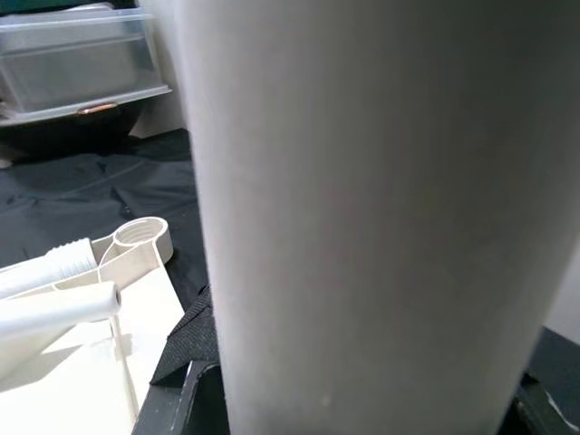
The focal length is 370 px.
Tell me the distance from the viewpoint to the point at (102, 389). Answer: 23.6 cm
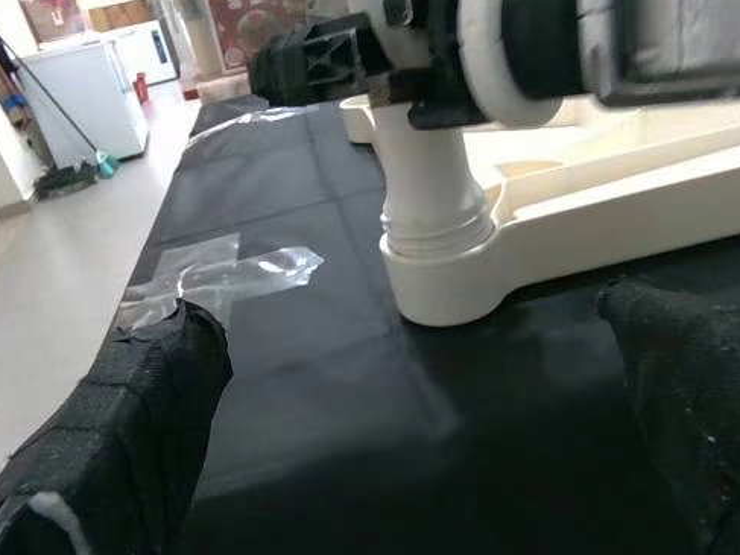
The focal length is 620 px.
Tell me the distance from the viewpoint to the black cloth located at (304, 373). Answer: 28.4 cm
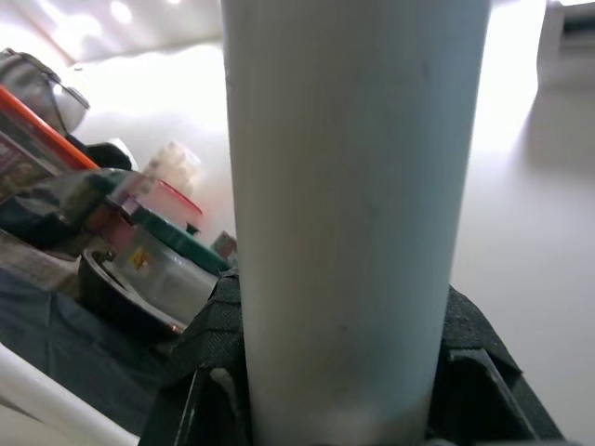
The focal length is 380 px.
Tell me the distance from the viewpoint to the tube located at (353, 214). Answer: 5.5 cm
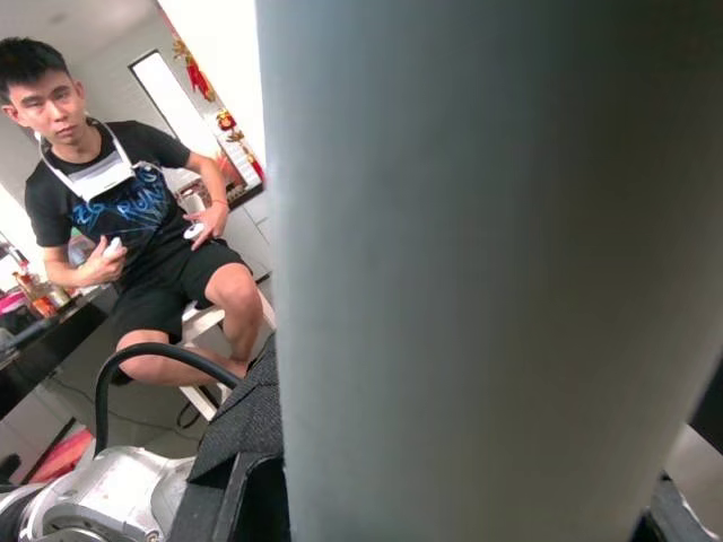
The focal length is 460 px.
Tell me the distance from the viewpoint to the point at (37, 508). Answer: 25.1 cm
